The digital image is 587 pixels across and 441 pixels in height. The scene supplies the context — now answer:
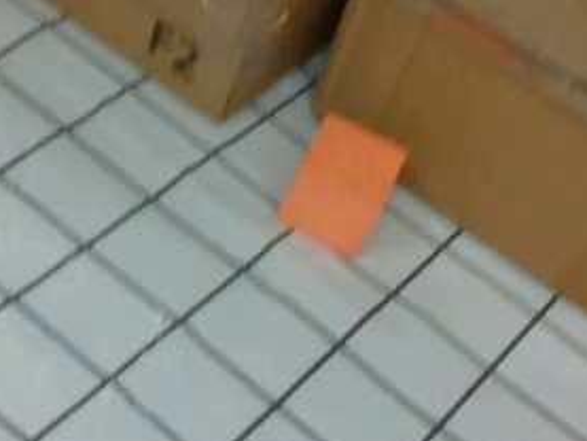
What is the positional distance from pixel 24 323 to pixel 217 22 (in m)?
0.140

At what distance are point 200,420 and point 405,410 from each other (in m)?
0.080

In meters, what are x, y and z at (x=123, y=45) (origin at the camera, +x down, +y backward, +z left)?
(-0.074, -0.544, 0.072)

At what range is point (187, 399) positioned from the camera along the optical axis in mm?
453

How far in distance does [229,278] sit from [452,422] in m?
0.100

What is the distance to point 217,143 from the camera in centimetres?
53.7

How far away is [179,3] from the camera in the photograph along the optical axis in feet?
1.664

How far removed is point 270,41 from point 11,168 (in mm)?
115

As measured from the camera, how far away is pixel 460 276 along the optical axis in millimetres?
530

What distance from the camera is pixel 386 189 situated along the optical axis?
1.636 ft

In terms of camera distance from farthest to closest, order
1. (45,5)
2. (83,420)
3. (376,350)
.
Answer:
(45,5) → (376,350) → (83,420)

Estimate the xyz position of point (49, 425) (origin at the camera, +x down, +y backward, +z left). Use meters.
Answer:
(0.070, -0.429, 0.083)

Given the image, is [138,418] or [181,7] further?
[181,7]

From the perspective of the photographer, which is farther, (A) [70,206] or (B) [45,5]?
(B) [45,5]

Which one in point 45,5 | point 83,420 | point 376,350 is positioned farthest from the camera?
point 45,5

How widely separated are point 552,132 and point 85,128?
7.17 inches

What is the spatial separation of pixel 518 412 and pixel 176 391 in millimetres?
133

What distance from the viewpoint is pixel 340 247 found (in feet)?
1.694

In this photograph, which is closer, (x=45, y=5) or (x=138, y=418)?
(x=138, y=418)

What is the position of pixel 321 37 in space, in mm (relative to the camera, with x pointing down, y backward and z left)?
(-81, -577, -12)

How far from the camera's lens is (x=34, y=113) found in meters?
0.518

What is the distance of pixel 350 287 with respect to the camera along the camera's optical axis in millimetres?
509

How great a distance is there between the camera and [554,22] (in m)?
0.460
